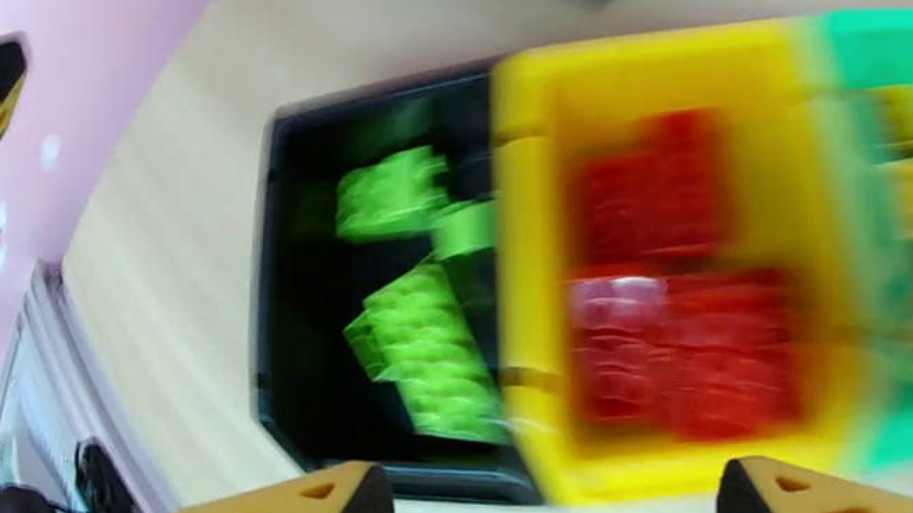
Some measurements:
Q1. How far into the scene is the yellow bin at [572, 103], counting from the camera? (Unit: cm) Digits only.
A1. 24.0

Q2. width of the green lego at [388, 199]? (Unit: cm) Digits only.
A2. 4.1

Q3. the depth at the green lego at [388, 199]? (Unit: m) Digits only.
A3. 0.285

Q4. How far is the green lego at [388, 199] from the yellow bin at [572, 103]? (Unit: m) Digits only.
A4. 0.108

